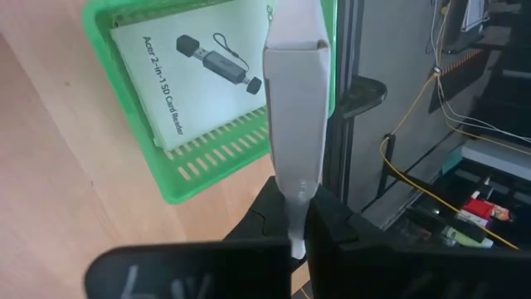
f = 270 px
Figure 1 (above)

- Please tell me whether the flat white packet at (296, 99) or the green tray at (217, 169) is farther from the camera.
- The green tray.
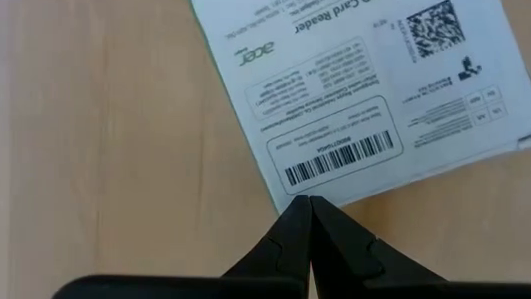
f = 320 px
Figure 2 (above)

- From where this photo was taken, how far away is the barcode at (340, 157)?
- 10.2 centimeters.
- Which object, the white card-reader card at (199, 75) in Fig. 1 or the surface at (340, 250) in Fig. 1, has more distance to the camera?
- The white card-reader card at (199, 75) in Fig. 1.
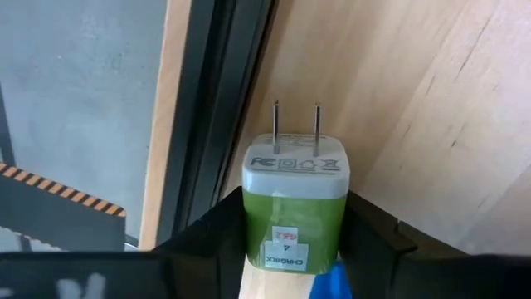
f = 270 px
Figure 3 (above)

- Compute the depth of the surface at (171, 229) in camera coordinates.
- 11.5 centimeters.
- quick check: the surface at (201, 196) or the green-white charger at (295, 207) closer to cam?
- The green-white charger at (295, 207).
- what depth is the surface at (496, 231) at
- 9.9 centimeters.
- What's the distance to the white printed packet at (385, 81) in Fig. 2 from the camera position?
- 9.7 centimeters.
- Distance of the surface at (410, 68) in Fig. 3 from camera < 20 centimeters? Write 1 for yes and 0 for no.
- 1
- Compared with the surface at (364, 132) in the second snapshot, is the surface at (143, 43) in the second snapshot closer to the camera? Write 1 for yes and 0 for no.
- 0
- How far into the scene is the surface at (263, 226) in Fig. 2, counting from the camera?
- 12.4 centimeters.
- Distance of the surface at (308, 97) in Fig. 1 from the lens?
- 6.5 centimeters.
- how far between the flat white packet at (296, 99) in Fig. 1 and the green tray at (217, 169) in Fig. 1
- 12.6 centimeters.
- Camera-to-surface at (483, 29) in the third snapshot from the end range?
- 268.6 centimeters.
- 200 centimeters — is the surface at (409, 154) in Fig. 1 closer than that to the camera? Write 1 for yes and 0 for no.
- 0
